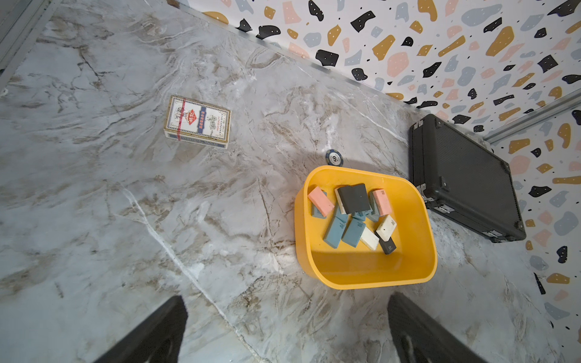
Query: State which way the black latched case @ column 462, row 179 must move sideways for it to be horizontally centred in the photo.
Result: Left.
Query: in this photo, which way does the small round chip have to slide to end up at the printed card pack: right or left?
Result: Left.
Query: Would getting the black latched case @ column 462, row 179 to the printed card pack involve moving it closer to the camera or farther from the camera?
Result: Closer.
Query: if the fingers only open to 4 cm, is the printed card pack too wide for them?
Result: Yes.
Query: Relative to the photo, should the printed card pack be pushed down or up so it arrives at the black latched case @ column 462, row 179?
Result: Down.
